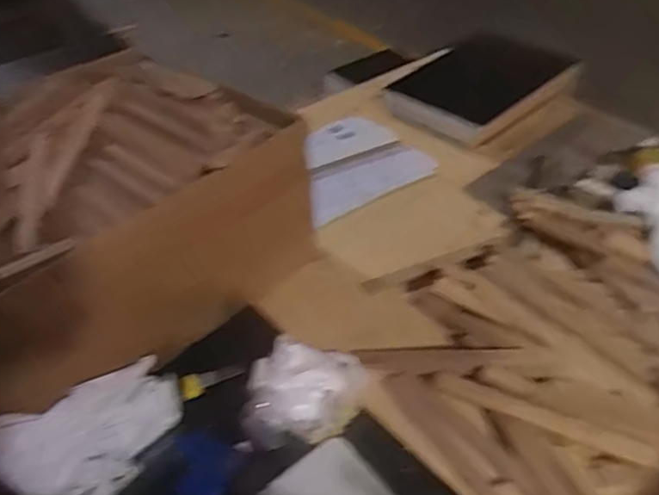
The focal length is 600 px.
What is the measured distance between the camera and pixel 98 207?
75.2cm

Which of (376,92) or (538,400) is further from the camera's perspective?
(376,92)

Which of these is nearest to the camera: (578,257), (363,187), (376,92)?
(578,257)

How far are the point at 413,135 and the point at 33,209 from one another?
2.154 ft

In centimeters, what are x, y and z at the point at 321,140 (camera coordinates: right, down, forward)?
(-1.5, -19.8, 112.3)

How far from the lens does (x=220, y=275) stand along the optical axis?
0.765 m

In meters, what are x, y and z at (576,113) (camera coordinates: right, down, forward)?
(0.485, -0.263, 1.178)

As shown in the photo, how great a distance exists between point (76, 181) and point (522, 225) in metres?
0.631

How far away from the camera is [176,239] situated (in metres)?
0.702

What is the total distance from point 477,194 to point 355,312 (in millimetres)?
336

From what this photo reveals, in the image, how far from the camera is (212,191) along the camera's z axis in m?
0.682

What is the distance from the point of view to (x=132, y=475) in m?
0.630

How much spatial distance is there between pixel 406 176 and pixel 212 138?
1.274 ft

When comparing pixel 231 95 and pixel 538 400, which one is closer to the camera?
pixel 538 400

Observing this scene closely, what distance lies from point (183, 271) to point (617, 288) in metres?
0.551

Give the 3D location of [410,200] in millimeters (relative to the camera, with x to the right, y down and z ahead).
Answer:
(134, -78, 991)

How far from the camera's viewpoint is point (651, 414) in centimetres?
62.8

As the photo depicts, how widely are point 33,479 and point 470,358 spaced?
47.3 cm

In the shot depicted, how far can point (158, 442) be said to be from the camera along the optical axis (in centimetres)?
65.0

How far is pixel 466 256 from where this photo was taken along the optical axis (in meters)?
0.891

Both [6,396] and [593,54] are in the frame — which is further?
[593,54]

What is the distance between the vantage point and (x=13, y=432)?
58.5 cm

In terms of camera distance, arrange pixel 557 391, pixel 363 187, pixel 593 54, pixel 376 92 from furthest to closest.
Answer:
pixel 593 54
pixel 376 92
pixel 363 187
pixel 557 391
